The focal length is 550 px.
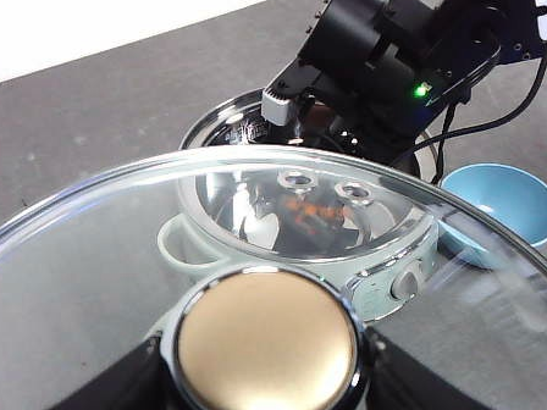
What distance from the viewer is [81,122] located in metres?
0.77

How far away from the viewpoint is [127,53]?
0.88 m

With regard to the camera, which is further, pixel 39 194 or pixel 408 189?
pixel 39 194

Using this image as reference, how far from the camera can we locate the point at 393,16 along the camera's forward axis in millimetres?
379

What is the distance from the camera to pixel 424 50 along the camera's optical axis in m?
0.38

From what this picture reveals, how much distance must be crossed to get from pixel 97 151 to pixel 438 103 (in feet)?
1.55

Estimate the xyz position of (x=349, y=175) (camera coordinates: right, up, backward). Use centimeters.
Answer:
(2.9, 1.1, -20.9)

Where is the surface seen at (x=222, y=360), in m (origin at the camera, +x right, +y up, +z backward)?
(-0.010, -0.030, -0.104)

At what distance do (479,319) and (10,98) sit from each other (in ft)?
2.30

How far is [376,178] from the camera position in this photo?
209mm

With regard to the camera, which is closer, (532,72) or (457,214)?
(457,214)

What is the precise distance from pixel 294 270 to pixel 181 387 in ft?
0.11

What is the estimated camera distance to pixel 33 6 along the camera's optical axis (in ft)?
2.63

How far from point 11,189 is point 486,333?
55.8 cm

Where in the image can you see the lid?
(50, 295)

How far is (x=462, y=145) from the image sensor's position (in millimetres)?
704

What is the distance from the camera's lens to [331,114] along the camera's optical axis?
433 millimetres

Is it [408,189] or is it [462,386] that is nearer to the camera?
[408,189]
